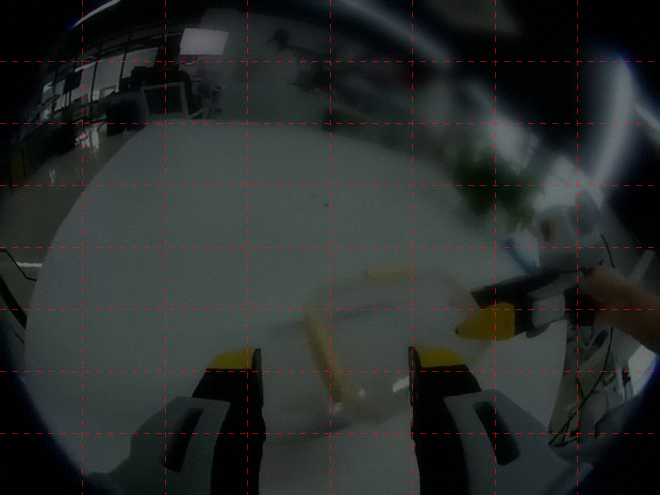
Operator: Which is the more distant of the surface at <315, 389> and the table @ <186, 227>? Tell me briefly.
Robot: The table @ <186, 227> is farther.
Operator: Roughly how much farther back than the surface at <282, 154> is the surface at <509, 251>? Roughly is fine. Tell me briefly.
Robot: 96 millimetres farther.
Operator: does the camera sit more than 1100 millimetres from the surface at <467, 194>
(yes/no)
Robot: No
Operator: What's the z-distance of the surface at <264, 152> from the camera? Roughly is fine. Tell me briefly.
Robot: Approximately 500 millimetres.
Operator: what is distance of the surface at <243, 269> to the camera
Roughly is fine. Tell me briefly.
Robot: The camera is 230 millimetres from the surface at <243, 269>.
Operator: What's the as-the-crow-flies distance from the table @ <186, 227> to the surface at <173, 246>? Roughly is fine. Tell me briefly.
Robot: Straight line: 39 millimetres.
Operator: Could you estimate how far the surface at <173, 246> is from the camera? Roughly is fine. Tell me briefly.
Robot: I'd say 211 millimetres.
